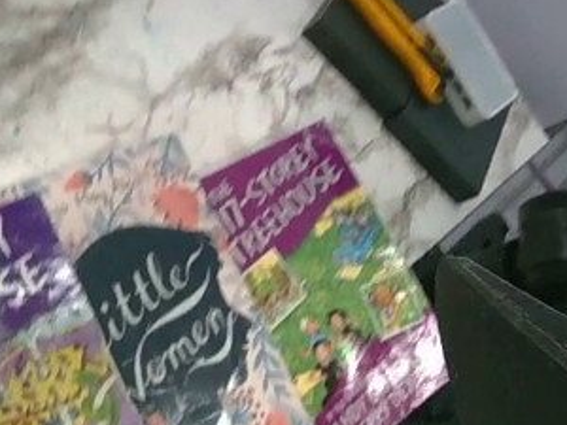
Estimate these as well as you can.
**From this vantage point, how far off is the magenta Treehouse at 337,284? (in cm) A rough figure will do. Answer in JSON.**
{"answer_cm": 49}

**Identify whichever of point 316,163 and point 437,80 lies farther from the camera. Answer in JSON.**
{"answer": "point 437,80"}

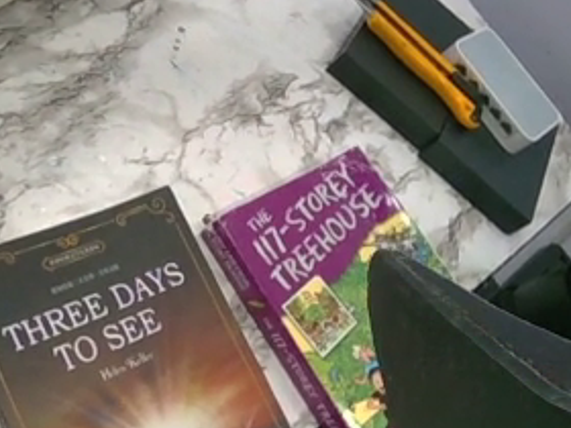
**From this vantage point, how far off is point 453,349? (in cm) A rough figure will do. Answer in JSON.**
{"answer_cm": 11}

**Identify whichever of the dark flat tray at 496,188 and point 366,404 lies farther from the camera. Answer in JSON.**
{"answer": "dark flat tray at 496,188"}

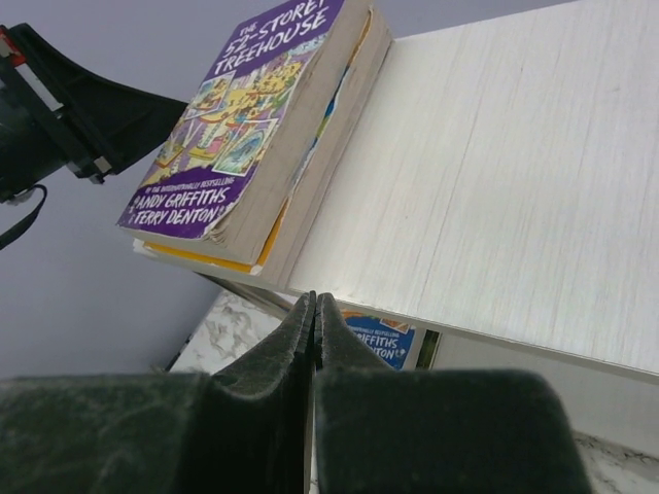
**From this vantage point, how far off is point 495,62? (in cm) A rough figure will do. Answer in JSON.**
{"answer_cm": 23}

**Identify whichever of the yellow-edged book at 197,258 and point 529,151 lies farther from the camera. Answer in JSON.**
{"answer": "yellow-edged book at 197,258"}

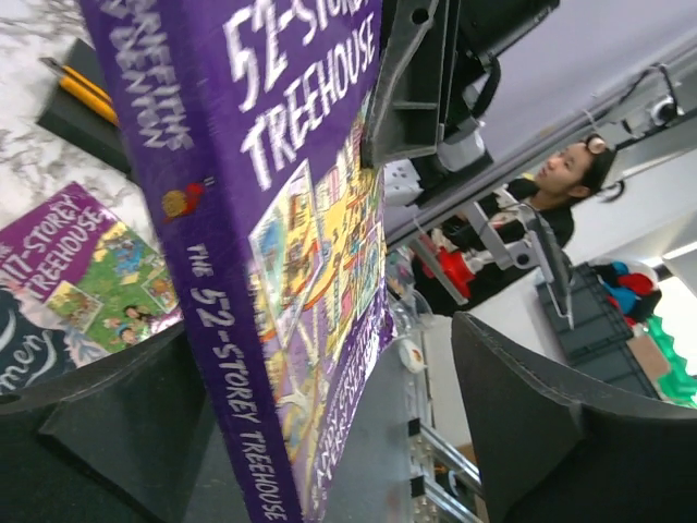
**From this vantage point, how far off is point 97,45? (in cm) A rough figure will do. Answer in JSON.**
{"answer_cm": 7}

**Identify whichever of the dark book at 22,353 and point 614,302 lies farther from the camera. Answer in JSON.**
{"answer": "point 614,302"}

